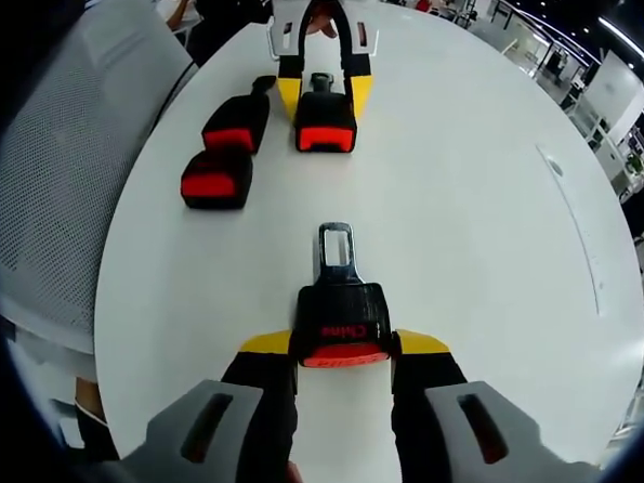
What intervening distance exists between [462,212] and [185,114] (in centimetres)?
32.9

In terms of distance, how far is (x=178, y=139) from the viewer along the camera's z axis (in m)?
0.197

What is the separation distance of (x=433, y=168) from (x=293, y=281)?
16.5cm

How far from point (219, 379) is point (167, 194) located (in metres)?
0.155

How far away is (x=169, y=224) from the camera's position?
0.154m

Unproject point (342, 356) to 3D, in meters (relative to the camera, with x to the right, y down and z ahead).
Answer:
(0.010, 0.060, 0.108)

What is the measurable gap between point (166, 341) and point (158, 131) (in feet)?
0.785

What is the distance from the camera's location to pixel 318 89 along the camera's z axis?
0.207m

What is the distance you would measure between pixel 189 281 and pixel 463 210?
0.747ft

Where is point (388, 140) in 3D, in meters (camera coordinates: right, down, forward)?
(0.065, -0.101, 0.206)

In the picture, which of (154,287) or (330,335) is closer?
(330,335)

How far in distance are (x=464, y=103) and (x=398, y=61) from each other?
5.49 inches

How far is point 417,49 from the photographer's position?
0.337 metres

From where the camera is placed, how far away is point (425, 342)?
8.5 centimetres

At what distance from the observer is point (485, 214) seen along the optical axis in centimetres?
17.7

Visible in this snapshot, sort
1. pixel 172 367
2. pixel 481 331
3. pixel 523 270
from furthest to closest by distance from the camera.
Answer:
pixel 523 270, pixel 481 331, pixel 172 367

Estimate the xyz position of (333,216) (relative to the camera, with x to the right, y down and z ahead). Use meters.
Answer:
(0.009, -0.018, 0.165)

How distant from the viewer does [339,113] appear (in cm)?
16.9

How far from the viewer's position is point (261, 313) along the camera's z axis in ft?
0.437

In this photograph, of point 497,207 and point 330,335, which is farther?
point 497,207

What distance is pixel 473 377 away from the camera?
11.7cm

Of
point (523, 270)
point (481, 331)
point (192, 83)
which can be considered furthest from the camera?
point (192, 83)

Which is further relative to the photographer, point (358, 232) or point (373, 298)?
point (358, 232)
